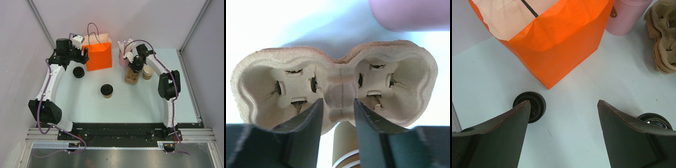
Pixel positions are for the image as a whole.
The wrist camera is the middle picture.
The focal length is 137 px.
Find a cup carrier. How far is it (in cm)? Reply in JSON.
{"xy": [296, 80], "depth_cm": 18.0}
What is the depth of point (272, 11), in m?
0.177
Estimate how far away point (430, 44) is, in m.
0.217
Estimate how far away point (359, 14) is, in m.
0.190
